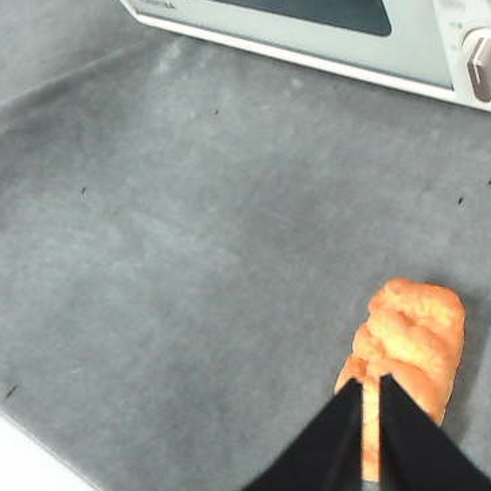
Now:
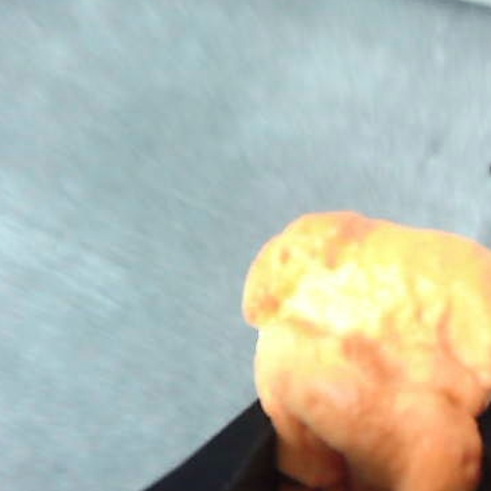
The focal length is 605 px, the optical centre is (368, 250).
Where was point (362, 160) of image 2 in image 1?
[383, 195]
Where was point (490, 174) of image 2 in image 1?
[459, 203]
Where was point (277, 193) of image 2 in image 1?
[332, 213]
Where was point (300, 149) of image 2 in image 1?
[347, 188]
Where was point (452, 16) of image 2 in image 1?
[444, 111]
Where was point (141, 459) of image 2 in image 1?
[242, 363]
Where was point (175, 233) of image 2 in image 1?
[270, 236]
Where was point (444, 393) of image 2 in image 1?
moved
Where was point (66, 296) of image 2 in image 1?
[204, 271]
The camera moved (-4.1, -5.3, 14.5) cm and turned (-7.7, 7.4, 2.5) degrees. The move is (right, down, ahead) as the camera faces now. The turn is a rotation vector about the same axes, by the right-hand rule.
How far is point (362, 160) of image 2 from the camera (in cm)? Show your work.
Same point in image 1: (383, 195)
Lens distortion: small
Without the rotation = (383, 195) rotated by (7.7, -7.4, -2.5) degrees = (300, 112)
Shift in x = 300 - 362 = -62 px
Pixels from centre = 300 - 368 = -68 px
Depth = (focal length * move right - pixels from centre * move ahead) / shift = (605 * (-4.1) - (-68) * 14.5) / (-62) = (-2480.5 - (-986)) / (-62) = -1494.5 / (-62) = 24.1 cm
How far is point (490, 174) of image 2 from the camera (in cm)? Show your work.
Same point in image 1: (459, 203)
Lens distortion: small
Without the rotation = (459, 203) rotated by (7.7, -7.4, -2.5) degrees = (377, 118)
Shift in x = 377 - 490 = -113 px
Pixels from centre = 377 - 368 = 9 px
Depth = (focal length * move right - pixels from centre * move ahead) / shift = (605 * (-4.1) - 9 * 14.5) / (-113) = (-2480.5 - 130.5) / (-113) = -2611 / (-113) = 23.1 cm
